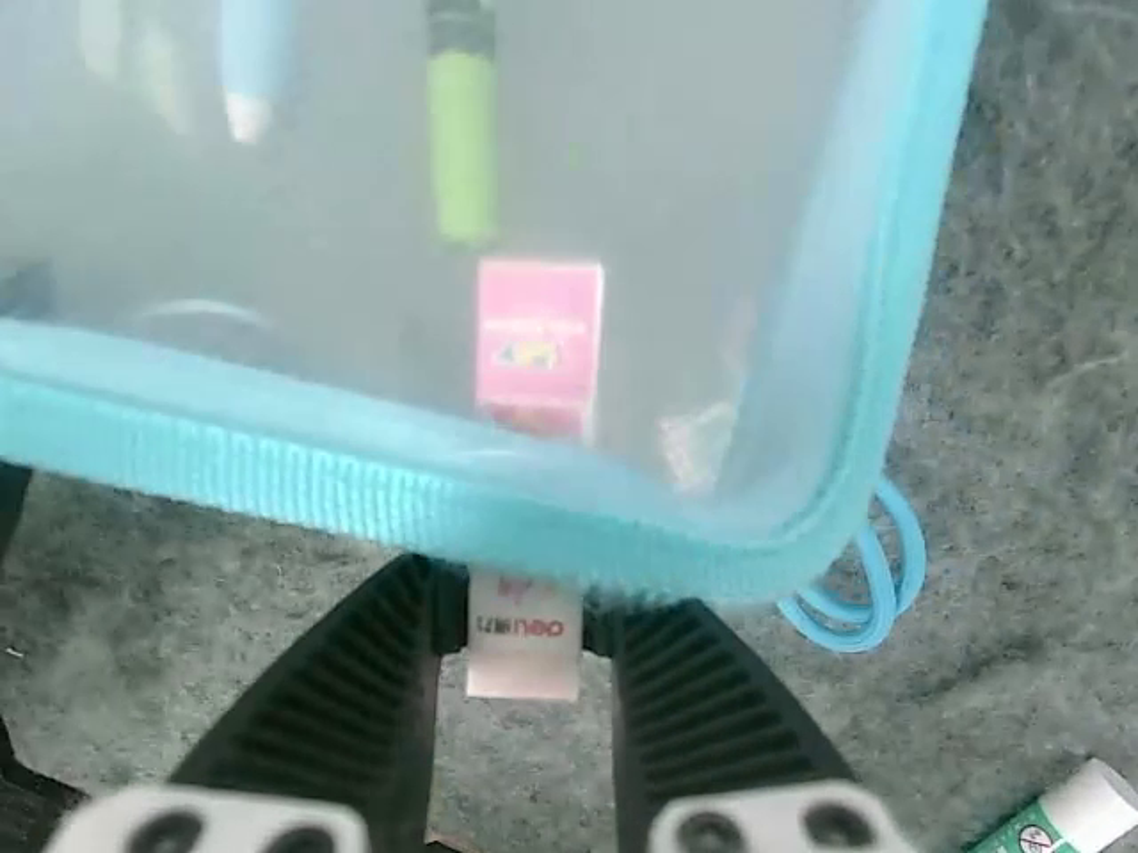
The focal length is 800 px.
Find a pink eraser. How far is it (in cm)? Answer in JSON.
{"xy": [525, 656], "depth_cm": 11.7}
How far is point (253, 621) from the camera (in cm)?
23.2
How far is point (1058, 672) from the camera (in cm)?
23.7
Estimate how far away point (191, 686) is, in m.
0.24
